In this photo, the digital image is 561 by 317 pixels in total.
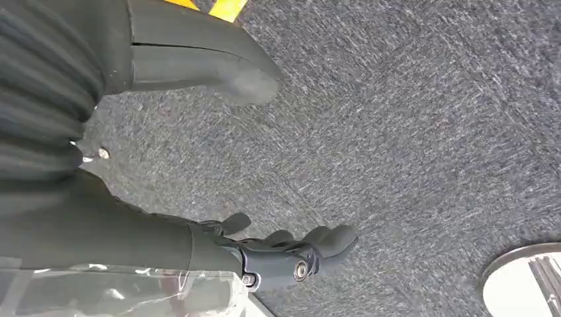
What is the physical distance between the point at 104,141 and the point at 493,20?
4.260 ft

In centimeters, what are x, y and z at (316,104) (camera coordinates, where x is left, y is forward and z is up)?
(-9.4, 75.6, 14.8)

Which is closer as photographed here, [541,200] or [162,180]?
[541,200]

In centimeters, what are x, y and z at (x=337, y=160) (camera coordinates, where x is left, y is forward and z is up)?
(-15.9, 80.9, 0.1)

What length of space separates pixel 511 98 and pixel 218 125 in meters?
0.748

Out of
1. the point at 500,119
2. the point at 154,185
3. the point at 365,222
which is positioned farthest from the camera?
the point at 154,185

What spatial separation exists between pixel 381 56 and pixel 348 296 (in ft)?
2.796

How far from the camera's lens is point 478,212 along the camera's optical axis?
0.711 m

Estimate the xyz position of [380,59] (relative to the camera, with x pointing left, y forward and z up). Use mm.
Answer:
(-223, 642, 228)

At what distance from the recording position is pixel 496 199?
2.221 feet

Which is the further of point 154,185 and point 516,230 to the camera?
point 154,185

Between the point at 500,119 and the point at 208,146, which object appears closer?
the point at 500,119

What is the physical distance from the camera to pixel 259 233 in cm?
108.8

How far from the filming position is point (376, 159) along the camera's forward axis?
0.758m

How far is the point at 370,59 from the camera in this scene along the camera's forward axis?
0.651m

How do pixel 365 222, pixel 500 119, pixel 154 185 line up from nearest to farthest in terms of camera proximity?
1. pixel 500 119
2. pixel 365 222
3. pixel 154 185

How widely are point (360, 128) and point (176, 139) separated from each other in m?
0.636

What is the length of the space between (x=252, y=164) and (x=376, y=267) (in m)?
0.532

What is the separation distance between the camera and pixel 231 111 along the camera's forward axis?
34.27 inches

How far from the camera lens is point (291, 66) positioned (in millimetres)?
735

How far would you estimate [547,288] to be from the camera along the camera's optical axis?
0.700m

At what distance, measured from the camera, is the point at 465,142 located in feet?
2.121

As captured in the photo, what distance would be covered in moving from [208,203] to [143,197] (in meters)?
0.349
